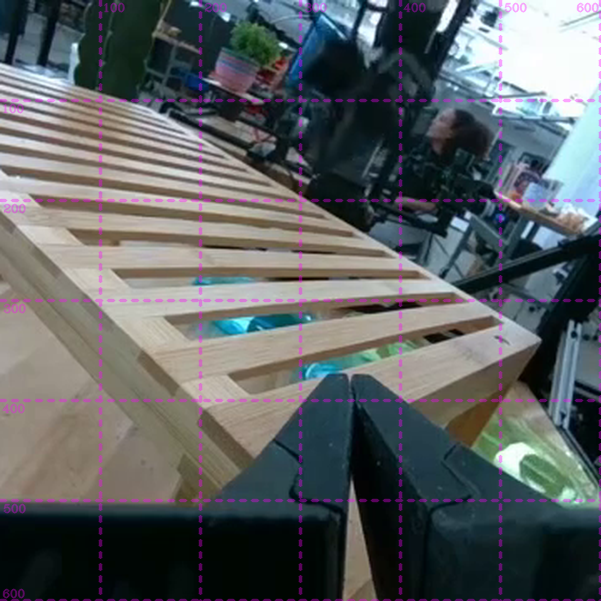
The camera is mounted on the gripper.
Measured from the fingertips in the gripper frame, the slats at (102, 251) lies 7 centimeters left, 1 centimeter up and 7 centimeters forward.
